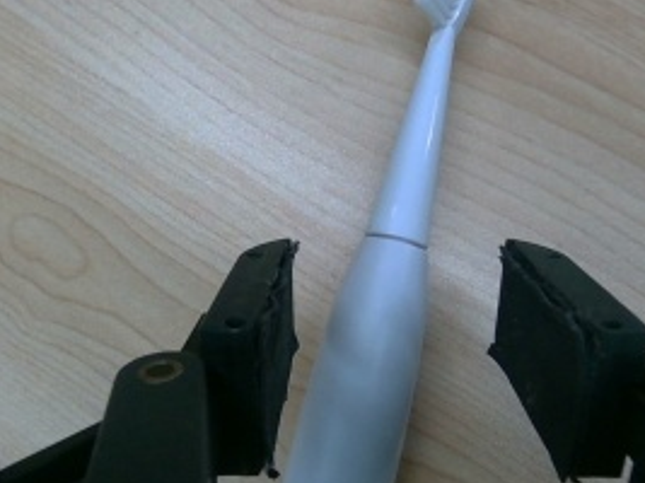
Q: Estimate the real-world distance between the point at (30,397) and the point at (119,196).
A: 5.7 cm
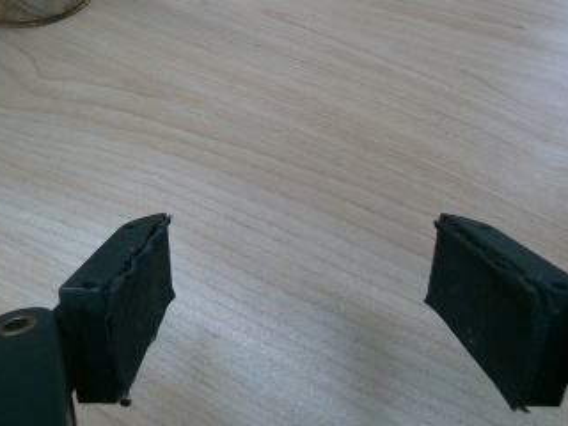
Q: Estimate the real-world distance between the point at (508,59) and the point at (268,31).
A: 13.2 cm
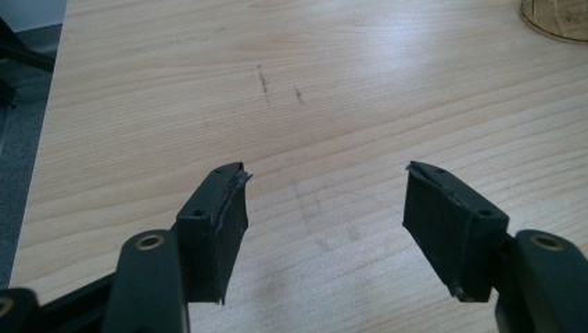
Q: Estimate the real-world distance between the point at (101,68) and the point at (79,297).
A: 22.3 cm
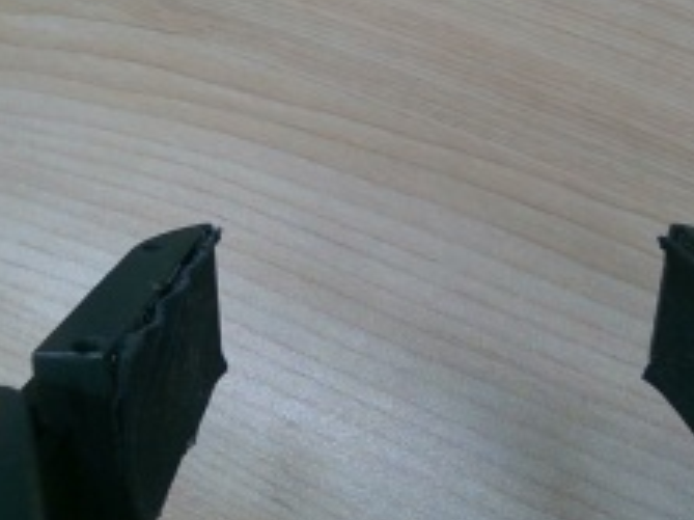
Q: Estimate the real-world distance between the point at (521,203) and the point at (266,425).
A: 7.8 cm
